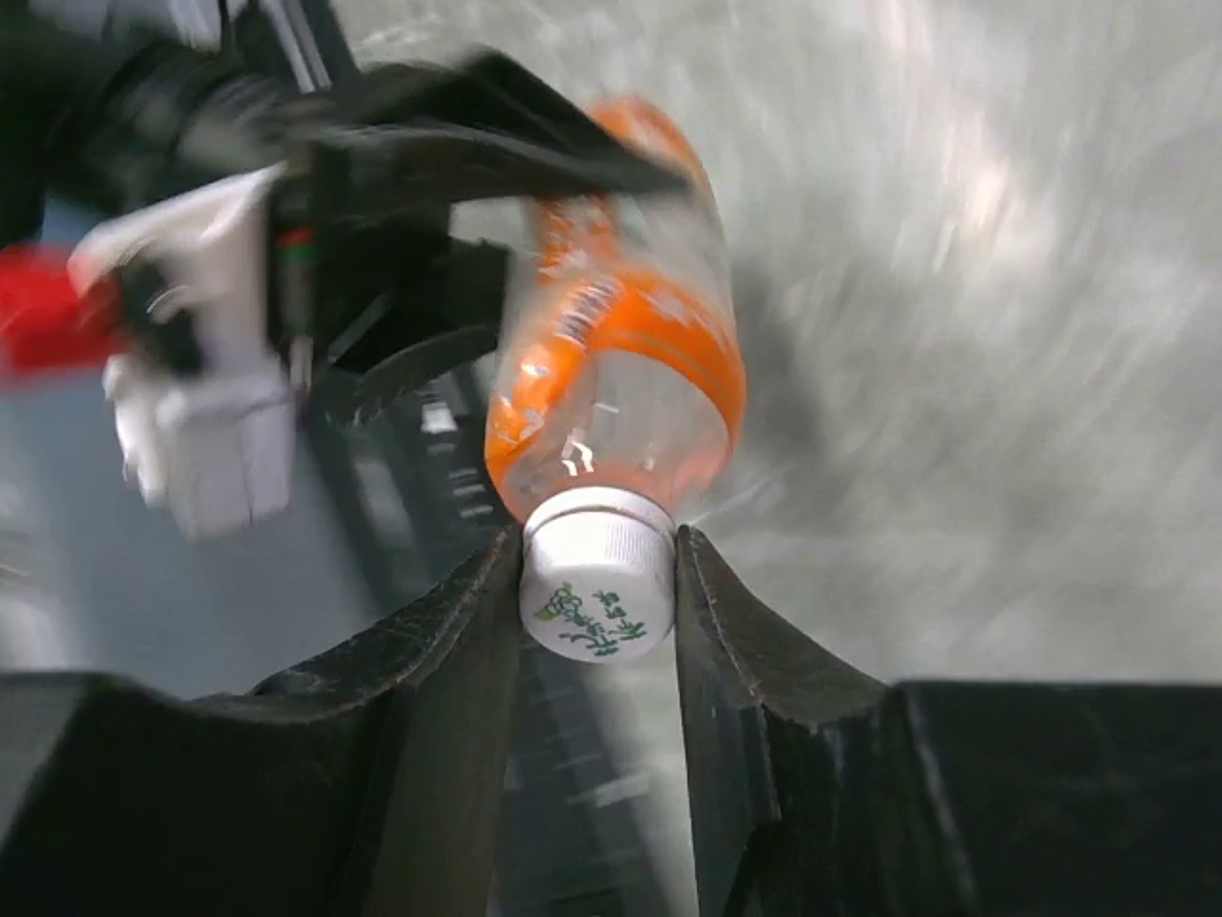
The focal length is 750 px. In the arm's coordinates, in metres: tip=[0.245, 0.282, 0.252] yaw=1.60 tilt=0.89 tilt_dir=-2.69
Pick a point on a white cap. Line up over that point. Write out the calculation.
White cap: at (579, 572)
Going straight down, the gripper lands at: (598, 547)
Offset right in the picture ≈ 0.014 m, after correcting for the viewing angle (in raw pixels, the point is left of the landing spot)
Offset up in the picture ≈ 0.003 m
Picture right, in the arm's axes = (cos(yaw), sin(yaw)) = (cos(1.60), sin(1.60)) = (-0.029, 1.000)
Picture up, in the arm's axes = (-sin(yaw), cos(yaw)) = (-1.000, -0.029)
Move = offset right × picture right + offset up × picture up = 0.014 × (-0.029, 1.000) + 0.003 × (-1.000, -0.029) = (-0.003, 0.014) m
New position = tip + move = (0.245, 0.282) + (-0.003, 0.014) = (0.242, 0.296) m
Distance to move = √((-0.003)² + 0.014²) = 0.014 m
Lined up before moving (within 0.02 m)? 0.014 < 0.02, so yes
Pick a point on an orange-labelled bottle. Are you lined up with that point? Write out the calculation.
Orange-labelled bottle: at (617, 402)
Going straight down, the gripper lands at: (598, 547)
Offset right in the picture ≈ -0.009 m, after correcting for the viewing angle (in raw pixels, the point is right of the landing spot)
Offset up in the picture ≈ 0.027 m
Picture right, in the arm's axes = (cos(yaw), sin(yaw)) = (cos(1.60), sin(1.60)) = (-0.029, 1.000)
Picture up, in the arm's axes = (-sin(yaw), cos(yaw)) = (-1.000, -0.029)
Move = offset right × picture right + offset up × picture up = -0.009 × (-0.029, 1.000) + 0.027 × (-1.000, -0.029) = (-0.027, -0.010) m
New position = tip + move = (0.245, 0.282) + (-0.027, -0.010) = (0.218, 0.272) m
Distance to move = √((-0.027)² + (-0.010)²) = 0.029 m
Lined up (within 0.02 m)? 0.029 ≥ 0.02, so no
